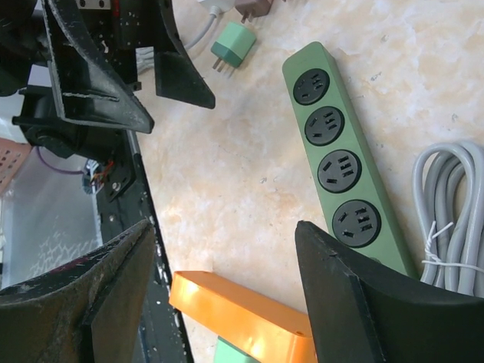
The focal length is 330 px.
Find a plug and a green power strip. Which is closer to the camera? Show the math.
Plug: pixel (236, 40), depth ≈ 40.1 cm
Green power strip: pixel (356, 206), depth ≈ 24.8 cm
Comparison: 24.8 < 40.1
Closer: green power strip
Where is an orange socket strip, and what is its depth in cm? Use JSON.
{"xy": [265, 328], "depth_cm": 24.3}
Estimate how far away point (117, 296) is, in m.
0.100
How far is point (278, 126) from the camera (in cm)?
35.6
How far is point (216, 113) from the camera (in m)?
0.428
